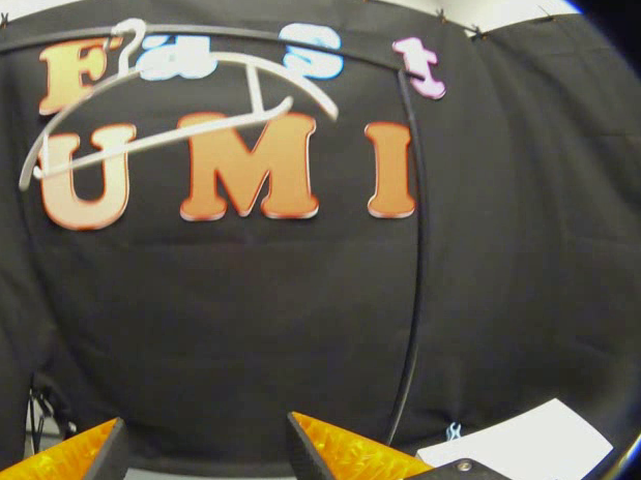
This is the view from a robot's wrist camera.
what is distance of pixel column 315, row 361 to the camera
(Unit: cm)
91.5 cm
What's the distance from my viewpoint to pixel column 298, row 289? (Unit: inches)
34.6 in
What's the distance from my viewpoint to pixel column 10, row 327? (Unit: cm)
59.3 cm
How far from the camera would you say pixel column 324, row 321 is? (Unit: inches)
35.7 in
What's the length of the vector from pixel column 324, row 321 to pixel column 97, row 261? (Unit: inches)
25.8 in
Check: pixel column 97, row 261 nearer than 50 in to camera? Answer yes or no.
yes
